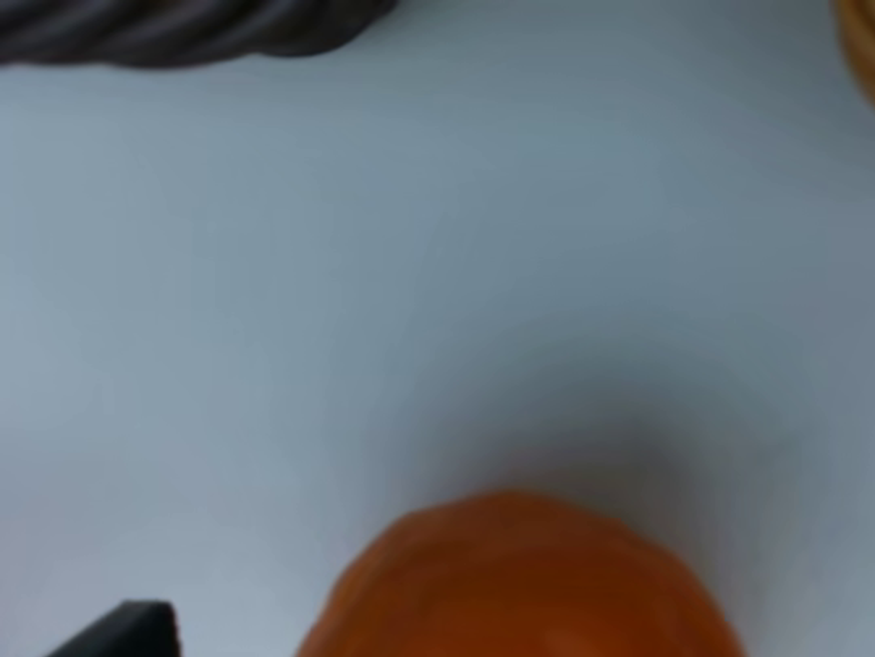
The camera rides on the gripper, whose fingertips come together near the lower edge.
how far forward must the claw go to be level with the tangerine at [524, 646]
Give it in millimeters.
7 millimeters
